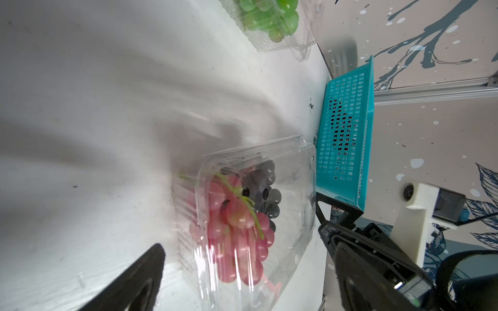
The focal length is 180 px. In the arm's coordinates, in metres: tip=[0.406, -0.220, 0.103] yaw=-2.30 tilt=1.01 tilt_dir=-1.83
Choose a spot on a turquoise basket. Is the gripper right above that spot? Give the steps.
Turquoise basket: pixel (346, 122)
Spot straight below the gripper: (164, 213)
Error right in the picture: about 0.398 m
Error up in the picture: about 0.092 m
Picture right, in the arm's axes = (cos(yaw), sin(yaw)) = (cos(-2.30), sin(-2.30)) = (-0.666, -0.746)
Picture up, in the arm's axes = (-sin(yaw), cos(yaw)) = (0.746, -0.666)
Move = error right * picture right + error up * picture up = 0.398 * (-0.666, -0.746) + 0.092 * (0.746, -0.666) = (-0.196, -0.358) m
Goal = tip + move = (0.406, -0.220) + (-0.196, -0.358) = (0.210, -0.578) m
Length of the move = sqrt((-0.196)^2 + (-0.358)^2) = 0.408 m
Lined up (within 0.02 m)? 0.408 >= 0.02, so no
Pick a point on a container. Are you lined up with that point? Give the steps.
Container: pixel (279, 24)
Spot straight below the gripper: (164, 213)
Error right in the picture: about 0.093 m
Error up in the picture: about 0.165 m
Picture right, in the arm's axes = (cos(yaw), sin(yaw)) = (cos(-2.30), sin(-2.30)) = (-0.666, -0.746)
Picture up, in the arm's axes = (-sin(yaw), cos(yaw)) = (0.746, -0.666)
Move = error right * picture right + error up * picture up = 0.093 * (-0.666, -0.746) + 0.165 * (0.746, -0.666) = (0.061, -0.179) m
Goal = tip + move = (0.406, -0.220) + (0.061, -0.179) = (0.467, -0.399) m
Length of the move = sqrt(0.061^2 + (-0.179)^2) = 0.189 m
Lined up (within 0.02 m)? 0.189 >= 0.02, so no
